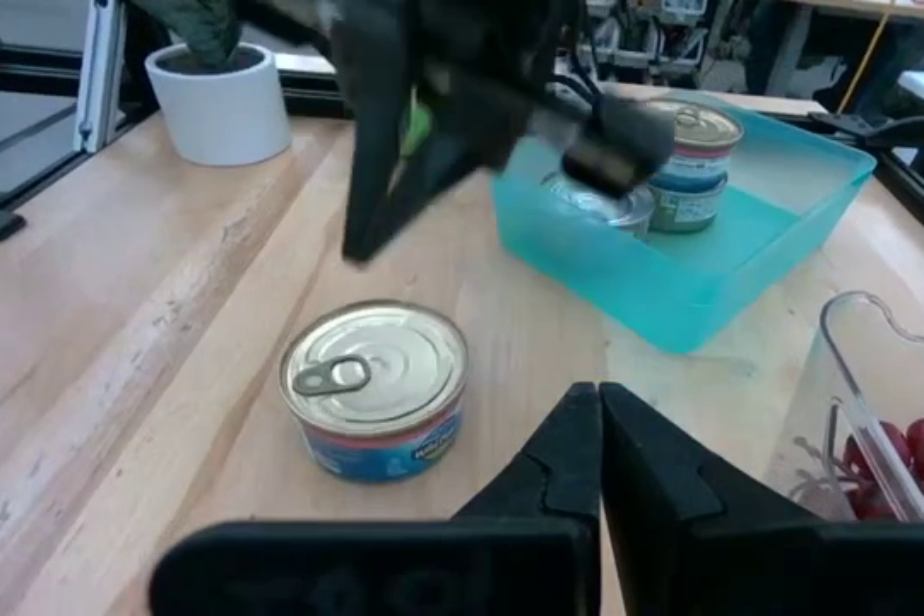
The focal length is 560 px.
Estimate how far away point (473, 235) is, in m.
0.42
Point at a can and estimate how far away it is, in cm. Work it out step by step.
Pixel: (377, 387)
Opposite edges: (373, 300), (373, 481)
Size in the image = 481 - 300 = 181 px
Actual size ≈ 8.3 cm
Depth = focal length · actual size / size in the image = 560 · 8.3 / 181 = 25.7 cm
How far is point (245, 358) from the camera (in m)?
0.31
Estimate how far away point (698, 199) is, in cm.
41.4
